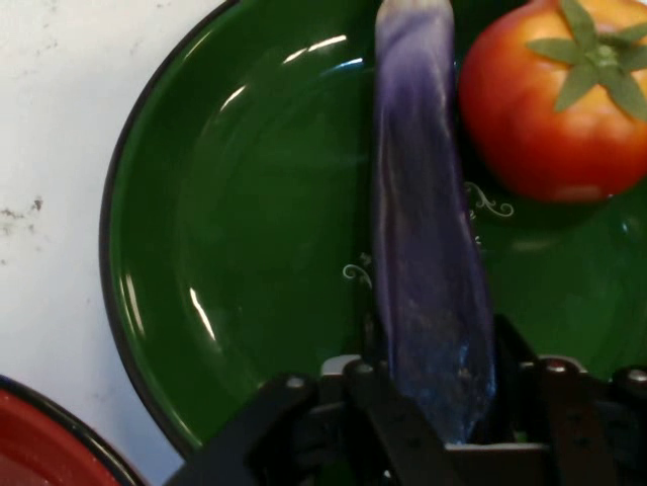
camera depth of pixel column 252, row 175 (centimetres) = 24.6
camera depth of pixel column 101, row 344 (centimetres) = 23.1
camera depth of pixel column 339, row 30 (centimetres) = 25.9
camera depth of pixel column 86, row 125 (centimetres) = 26.1
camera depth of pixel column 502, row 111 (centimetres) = 20.3
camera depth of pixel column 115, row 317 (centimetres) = 20.3
